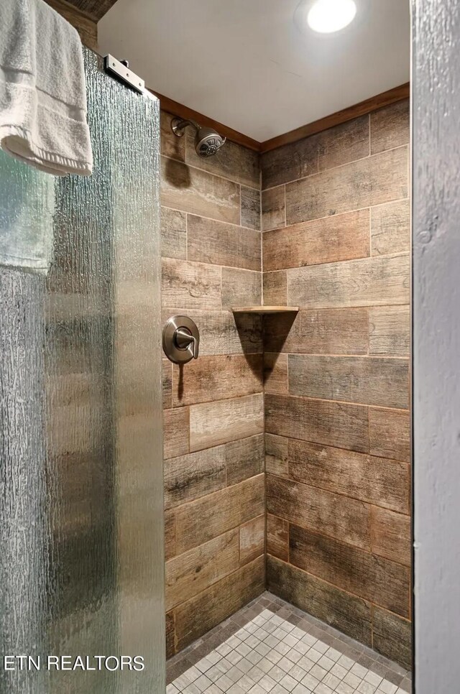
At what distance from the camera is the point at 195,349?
1618 mm

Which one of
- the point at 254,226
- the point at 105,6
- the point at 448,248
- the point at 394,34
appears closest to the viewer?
the point at 448,248

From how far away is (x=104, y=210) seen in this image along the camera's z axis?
0.95m

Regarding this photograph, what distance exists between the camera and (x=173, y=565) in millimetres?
1637

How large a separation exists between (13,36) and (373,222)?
1.36 meters

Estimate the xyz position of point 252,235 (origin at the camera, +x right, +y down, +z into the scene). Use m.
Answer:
(0.11, -0.56, 2.00)

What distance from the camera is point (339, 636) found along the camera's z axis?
1.72 m

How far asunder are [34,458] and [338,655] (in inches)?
61.1

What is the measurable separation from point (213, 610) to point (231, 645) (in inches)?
6.0

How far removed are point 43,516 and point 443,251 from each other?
889 millimetres

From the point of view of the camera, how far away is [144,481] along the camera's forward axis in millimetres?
1021

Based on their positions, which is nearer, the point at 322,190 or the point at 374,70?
the point at 374,70

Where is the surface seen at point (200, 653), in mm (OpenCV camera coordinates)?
(-121, 1272, 1646)

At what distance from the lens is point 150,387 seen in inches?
41.3

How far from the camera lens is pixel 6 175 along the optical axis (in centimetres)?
78

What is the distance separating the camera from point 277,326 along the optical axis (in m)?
1.99

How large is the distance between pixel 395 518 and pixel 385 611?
388mm

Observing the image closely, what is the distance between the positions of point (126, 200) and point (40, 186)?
223 millimetres

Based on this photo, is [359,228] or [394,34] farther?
[359,228]

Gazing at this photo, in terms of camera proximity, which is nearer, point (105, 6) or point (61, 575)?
point (61, 575)

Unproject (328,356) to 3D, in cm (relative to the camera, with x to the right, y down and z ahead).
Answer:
(45, 4, 179)

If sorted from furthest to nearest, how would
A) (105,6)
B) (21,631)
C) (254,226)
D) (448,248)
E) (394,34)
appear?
1. (254,226)
2. (394,34)
3. (105,6)
4. (21,631)
5. (448,248)

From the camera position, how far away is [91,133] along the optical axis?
0.92m
